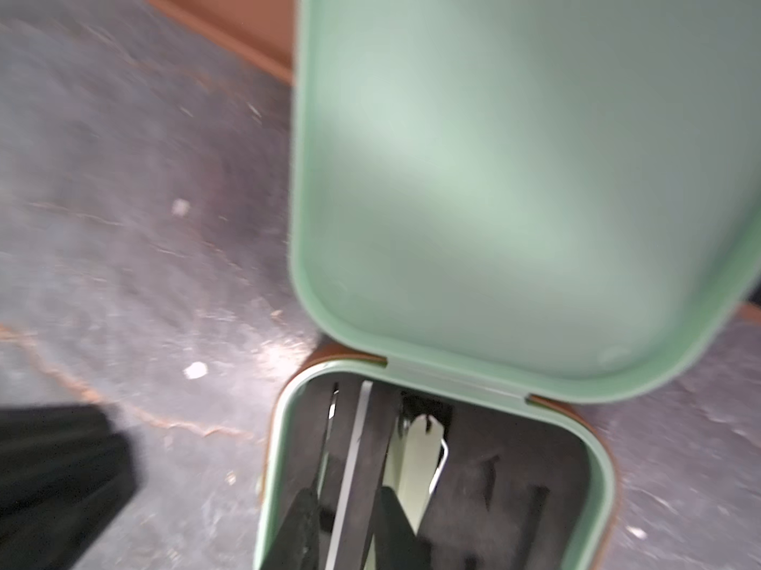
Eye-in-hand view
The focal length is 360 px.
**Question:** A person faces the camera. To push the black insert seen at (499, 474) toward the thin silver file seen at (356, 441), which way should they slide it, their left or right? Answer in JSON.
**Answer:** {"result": "right"}

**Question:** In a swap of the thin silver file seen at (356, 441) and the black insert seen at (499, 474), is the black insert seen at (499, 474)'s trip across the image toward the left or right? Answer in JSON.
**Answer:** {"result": "left"}

